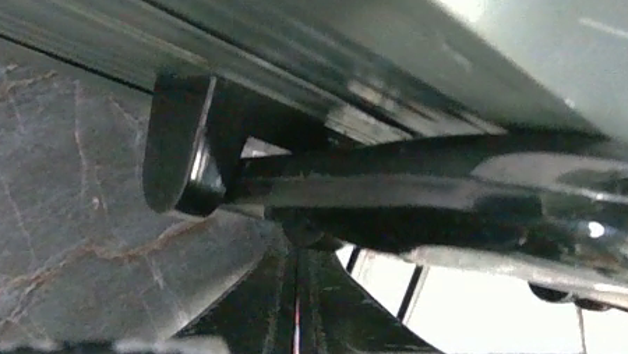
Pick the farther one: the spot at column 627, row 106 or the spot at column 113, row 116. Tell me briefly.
Probably the spot at column 113, row 116.
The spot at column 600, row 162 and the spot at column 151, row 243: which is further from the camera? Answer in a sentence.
The spot at column 151, row 243 is further.
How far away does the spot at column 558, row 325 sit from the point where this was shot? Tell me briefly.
Roughly 26.8 cm.
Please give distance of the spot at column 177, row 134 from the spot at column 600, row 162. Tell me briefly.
5.0 cm
